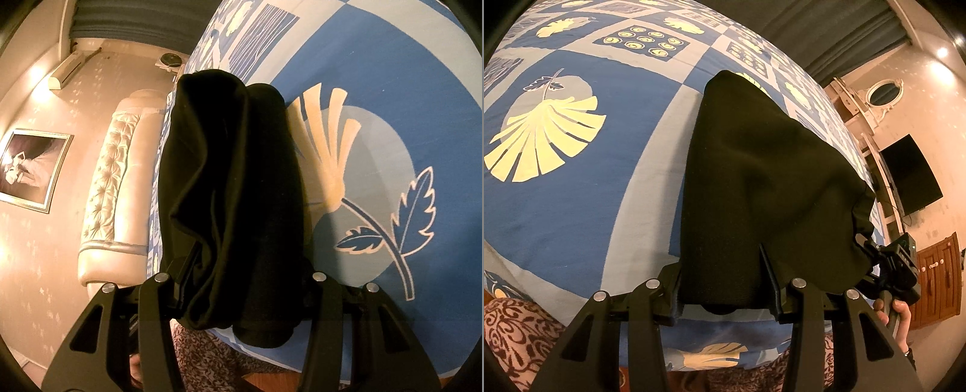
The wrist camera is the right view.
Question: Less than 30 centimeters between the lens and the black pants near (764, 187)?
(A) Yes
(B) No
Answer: A

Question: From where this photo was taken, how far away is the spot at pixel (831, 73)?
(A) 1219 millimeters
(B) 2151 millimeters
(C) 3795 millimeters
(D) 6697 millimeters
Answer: B

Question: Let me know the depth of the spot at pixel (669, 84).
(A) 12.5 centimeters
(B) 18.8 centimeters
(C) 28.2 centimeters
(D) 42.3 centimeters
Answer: B

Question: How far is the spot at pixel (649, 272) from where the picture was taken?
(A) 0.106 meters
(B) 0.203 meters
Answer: A

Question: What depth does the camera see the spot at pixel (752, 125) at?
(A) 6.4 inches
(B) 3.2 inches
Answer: A

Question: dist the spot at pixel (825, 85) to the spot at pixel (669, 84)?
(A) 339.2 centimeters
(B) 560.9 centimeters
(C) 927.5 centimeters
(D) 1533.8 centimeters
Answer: A

